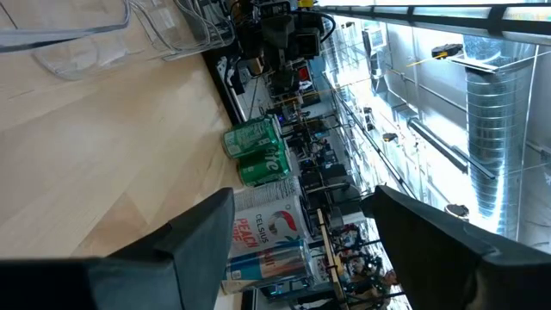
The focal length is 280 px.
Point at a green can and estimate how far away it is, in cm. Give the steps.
Pixel: (264, 167)
Endpoints: (241, 176), (288, 157)
Span in pixels = sqrt((288 - 241)**2 + (176 - 157)**2) = 51 px
Physical span ~ 12.1 cm
Distance = focal length * physical span / span in pixels = 280 * 12.1 / 51 = 66.4 cm
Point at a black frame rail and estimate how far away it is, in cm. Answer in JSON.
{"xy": [515, 21], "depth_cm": 208.2}
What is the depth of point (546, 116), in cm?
248.1
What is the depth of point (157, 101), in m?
0.404
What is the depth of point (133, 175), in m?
0.305
